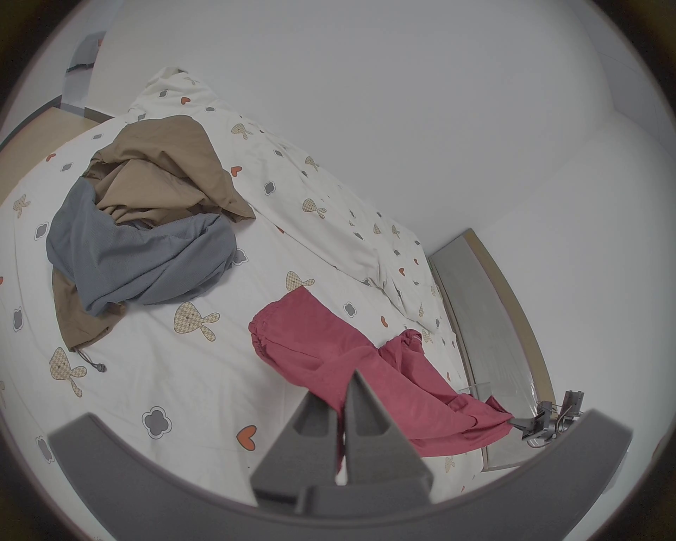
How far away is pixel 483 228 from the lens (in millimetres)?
1170

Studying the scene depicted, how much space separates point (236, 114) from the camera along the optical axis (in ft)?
1.834

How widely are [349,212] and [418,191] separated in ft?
1.723

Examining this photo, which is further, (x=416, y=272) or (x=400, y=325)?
(x=416, y=272)

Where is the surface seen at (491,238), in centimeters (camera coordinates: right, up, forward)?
(115.1, 24.3, 111.1)

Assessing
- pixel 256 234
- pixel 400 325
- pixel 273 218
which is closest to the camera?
pixel 256 234

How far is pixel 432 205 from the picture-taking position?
3.433 ft

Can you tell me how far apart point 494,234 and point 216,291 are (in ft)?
5.406

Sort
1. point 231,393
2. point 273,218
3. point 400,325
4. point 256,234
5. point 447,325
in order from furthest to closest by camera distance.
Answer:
point 447,325
point 400,325
point 273,218
point 256,234
point 231,393

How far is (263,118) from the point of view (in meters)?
0.669

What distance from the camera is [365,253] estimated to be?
61.7 centimetres

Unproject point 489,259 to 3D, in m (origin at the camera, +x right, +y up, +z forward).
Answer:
(1.033, 0.083, 1.020)

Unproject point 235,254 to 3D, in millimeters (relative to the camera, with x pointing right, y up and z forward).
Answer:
(-236, 38, 389)

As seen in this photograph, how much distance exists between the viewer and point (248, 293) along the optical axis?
14.23 inches

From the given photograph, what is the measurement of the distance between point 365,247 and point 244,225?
383 mm

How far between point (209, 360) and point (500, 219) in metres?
1.764

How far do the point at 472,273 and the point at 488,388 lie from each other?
28.16 inches

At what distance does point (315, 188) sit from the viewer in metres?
0.673

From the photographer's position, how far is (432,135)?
0.733 m

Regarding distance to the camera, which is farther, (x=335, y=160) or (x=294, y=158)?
(x=335, y=160)

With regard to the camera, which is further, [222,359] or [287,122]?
[287,122]

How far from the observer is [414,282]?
0.831 m

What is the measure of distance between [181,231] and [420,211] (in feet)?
3.944
